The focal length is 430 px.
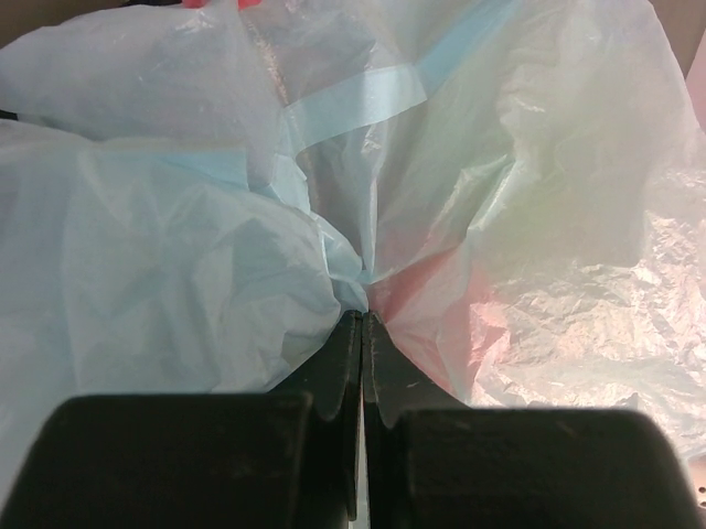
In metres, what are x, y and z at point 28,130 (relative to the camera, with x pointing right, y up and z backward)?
(-0.097, 0.039, -0.125)

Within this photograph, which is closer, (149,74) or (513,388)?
(149,74)

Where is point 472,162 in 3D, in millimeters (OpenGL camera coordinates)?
(47, 42, -175)

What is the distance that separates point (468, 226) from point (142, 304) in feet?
0.397

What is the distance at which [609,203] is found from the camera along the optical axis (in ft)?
0.626

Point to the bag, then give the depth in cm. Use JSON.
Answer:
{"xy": [167, 254], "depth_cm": 13.3}

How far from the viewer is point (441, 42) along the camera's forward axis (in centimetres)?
17.3

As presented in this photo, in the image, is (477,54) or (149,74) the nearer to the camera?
(149,74)

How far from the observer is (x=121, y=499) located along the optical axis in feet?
0.098

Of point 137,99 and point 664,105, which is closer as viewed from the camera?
point 137,99

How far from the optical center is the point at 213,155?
13.1cm

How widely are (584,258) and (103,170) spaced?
0.186 metres

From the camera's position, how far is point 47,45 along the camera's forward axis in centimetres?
12.1

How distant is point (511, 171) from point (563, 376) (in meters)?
0.089

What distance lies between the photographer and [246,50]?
0.473 feet

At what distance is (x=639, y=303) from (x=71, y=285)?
216mm

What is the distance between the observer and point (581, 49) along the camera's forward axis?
19.0 centimetres

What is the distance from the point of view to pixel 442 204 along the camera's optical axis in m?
0.171
